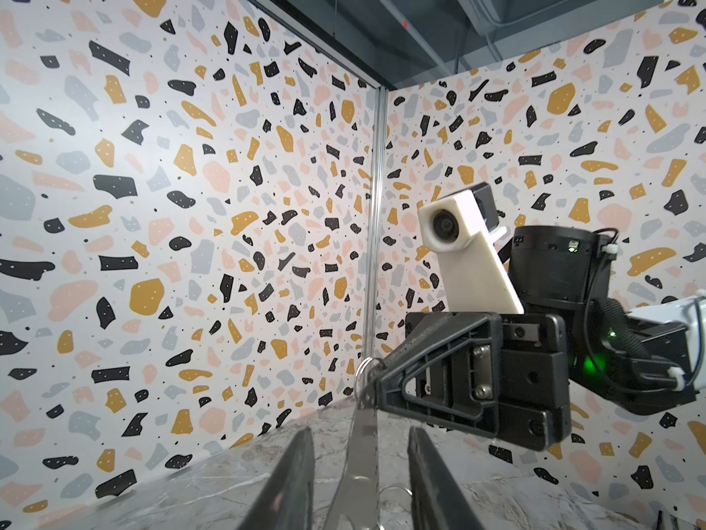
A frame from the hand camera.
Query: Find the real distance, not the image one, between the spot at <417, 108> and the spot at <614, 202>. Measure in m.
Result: ~0.582 meters
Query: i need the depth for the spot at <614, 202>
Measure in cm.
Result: ~61.5 centimeters
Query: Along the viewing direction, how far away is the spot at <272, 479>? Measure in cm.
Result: ~7.0 centimeters
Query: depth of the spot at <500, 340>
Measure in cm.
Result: ~17.0 centimeters
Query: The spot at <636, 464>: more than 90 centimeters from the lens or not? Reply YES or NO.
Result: NO
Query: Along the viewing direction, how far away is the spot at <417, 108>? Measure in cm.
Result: ~93.9 centimeters
